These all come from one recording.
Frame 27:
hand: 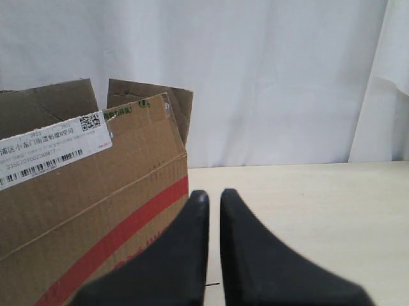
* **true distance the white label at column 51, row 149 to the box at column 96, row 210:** 63 mm
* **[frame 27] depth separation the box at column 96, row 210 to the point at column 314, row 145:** 464 mm
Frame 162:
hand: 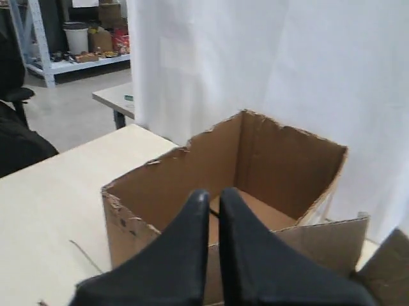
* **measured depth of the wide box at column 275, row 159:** 632 mm
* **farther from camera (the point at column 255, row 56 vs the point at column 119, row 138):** the point at column 119, row 138
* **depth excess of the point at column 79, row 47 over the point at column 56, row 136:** 1133 mm
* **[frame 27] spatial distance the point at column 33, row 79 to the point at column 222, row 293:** 528 mm
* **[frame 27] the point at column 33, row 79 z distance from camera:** 626 mm
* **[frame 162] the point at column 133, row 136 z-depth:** 960 mm
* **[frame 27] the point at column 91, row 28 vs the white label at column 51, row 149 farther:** the point at column 91, row 28
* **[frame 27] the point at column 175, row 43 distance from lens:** 608 mm
